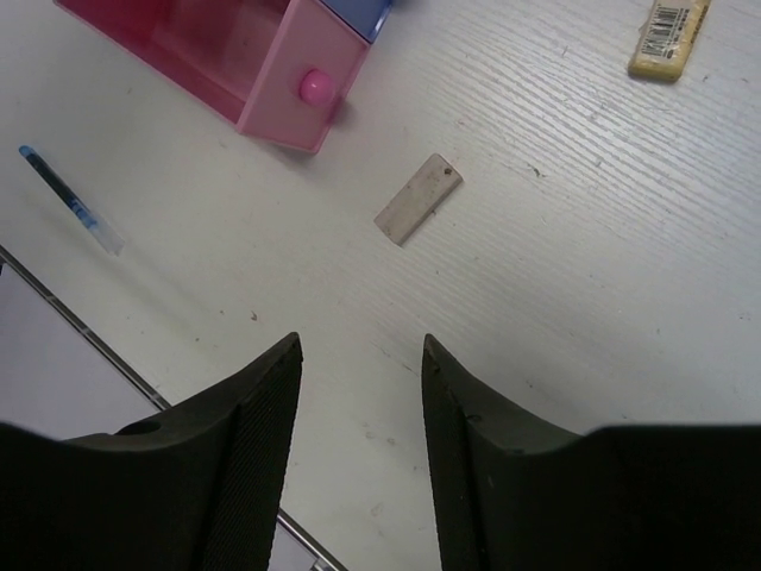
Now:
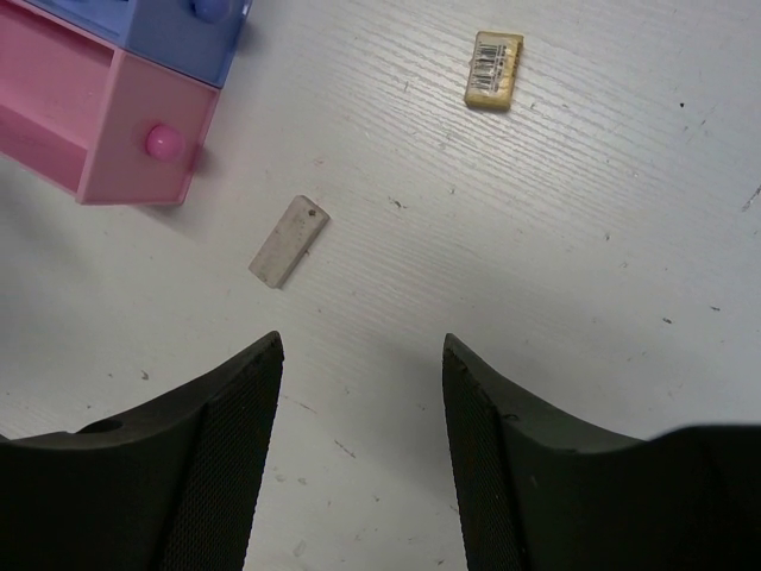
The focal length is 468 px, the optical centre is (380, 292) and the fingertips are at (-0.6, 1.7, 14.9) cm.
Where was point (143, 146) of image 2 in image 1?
[297, 89]
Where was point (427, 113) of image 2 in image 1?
[583, 80]
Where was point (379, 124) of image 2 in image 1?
[529, 88]
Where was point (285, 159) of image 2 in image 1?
[426, 118]
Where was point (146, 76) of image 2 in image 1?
[315, 17]
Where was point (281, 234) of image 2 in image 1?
[412, 190]
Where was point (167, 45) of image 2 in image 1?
out of view
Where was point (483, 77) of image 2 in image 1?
[657, 42]
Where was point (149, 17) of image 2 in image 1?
out of view
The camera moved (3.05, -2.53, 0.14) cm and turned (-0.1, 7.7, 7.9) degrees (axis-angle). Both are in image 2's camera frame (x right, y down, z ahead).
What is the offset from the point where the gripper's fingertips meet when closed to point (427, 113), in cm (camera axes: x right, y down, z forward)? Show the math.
Same point in image 1: (583, 80)
Lens distortion: small
Corrected for the turn = (583, 80) rotated by (0.1, -7.7, -7.9) degrees = (483, 68)
Parallax in x = 483 − 427 = 56 px
Pixels from centre = 483 − 380 = 103 px
Depth = (focal length × move right − pixels from centre × move ahead) / parallax = (468 × 3.05 − 103 × 0.14) / 56 = (1427.4 − 14.42) / 56 = 1412.98 / 56 = 25.2 cm
Right of the camera = (x − centre x) × depth / focal length = (427 − 380) × 25.2 / 468 = 2.5 cm
Down from the camera = (y − centre y) × depth / focal length = (113 − 292) × 25.2 / 468 = -9.6 cm
Offset = (right, down, depth) − fingertips = (2.5, -9.6, 25.2) − (-0.6, 1.7, 14.9) = (3.1, -11.3, 10.3) cm
Between the fingers? no
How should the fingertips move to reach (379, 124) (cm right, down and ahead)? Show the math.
Same point in image 1: (529, 88)
Lens distortion: small
Corrected for the turn = (529, 88) rotated by (0.1, -7.7, -7.9) degrees = (434, 79)
Parallax in x = 434 − 379 = 55 px
Pixels from centre = 434 − 380 = 54 px
Depth = (focal length × move right − pixels from centre × move ahead) / parallax = (468 × 3.05 − 54 × 0.14) / 55 = (1427.4 − 7.56) / 55 = 1419.84 / 55 = 25.8 cm
Right of the camera = (x − centre x) × depth / focal length = (379 − 380) × 25.8 / 468 = -0.1 cm
Down from the camera = (y − centre y) × depth / focal length = (124 − 292) × 25.8 / 468 = -9.3 cm
Offset = (right, down, depth) − fingertips = (-0.1, -9.3, 25.8) − (-0.6, 1.7, 14.9) = (0.5, -11.0, 10.9) cm
Between the fingers? no
